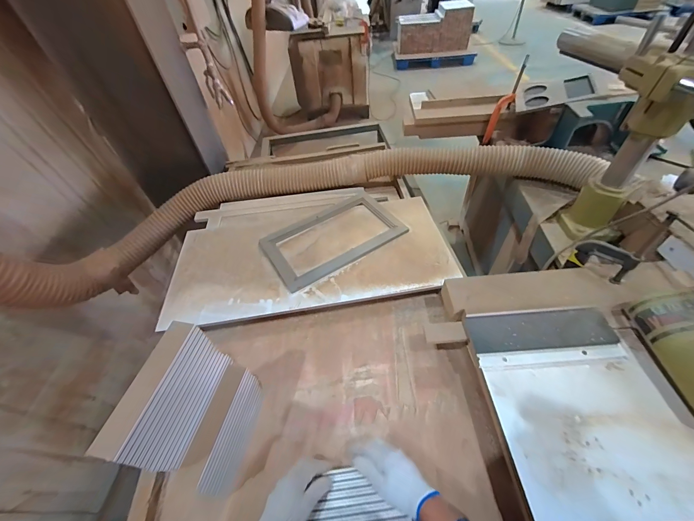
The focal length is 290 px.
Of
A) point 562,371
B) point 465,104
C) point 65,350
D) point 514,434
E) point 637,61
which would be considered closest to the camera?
point 514,434

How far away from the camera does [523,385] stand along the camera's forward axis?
572 millimetres

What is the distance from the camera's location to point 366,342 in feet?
2.550

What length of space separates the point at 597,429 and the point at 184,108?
152.6 centimetres

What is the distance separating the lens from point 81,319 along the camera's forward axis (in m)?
1.084

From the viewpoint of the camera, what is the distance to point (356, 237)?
3.150ft

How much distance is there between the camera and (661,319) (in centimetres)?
55.4

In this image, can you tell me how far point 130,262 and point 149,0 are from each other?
2.820ft

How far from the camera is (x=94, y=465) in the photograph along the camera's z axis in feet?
3.411

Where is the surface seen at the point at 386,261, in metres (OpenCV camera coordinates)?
(0.118, 0.003, 0.875)

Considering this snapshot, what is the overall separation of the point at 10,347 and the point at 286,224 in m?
0.929

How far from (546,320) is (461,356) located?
7.92 inches

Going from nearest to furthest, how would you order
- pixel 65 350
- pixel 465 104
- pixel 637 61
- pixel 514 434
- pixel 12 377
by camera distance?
pixel 514 434
pixel 637 61
pixel 12 377
pixel 65 350
pixel 465 104

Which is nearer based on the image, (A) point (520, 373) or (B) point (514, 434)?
(B) point (514, 434)

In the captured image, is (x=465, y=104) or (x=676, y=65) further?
(x=465, y=104)

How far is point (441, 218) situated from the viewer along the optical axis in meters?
2.406

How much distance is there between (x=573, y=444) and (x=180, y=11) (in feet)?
5.653

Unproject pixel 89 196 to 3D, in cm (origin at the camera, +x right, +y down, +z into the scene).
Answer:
(-127.1, -31.8, 144.1)

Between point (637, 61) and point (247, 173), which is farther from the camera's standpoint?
point (247, 173)

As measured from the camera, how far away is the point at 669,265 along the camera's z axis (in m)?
0.681

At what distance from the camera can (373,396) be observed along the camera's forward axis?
2.237 ft

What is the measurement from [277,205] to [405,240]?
1.719 feet

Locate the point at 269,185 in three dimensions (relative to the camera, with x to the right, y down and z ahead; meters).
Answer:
(-0.323, -0.313, 1.222)
